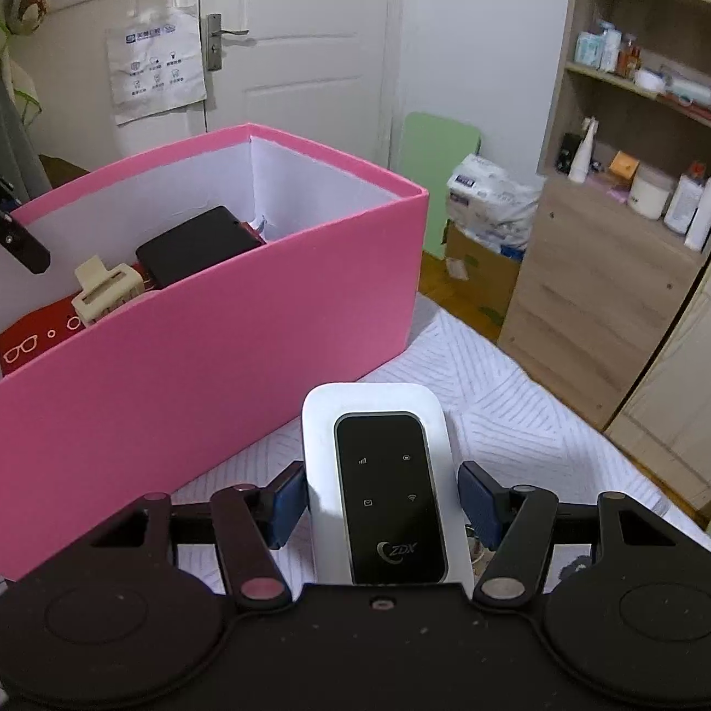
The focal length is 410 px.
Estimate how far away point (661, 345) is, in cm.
86.1
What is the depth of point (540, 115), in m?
1.06
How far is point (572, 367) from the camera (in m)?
1.12
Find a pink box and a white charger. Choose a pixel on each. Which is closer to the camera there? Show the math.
Pink box: pixel (135, 406), depth ≈ 14.1 cm
White charger: pixel (388, 519), depth ≈ 11.1 cm
Comparison: 11.1 < 14.1
Answer: white charger
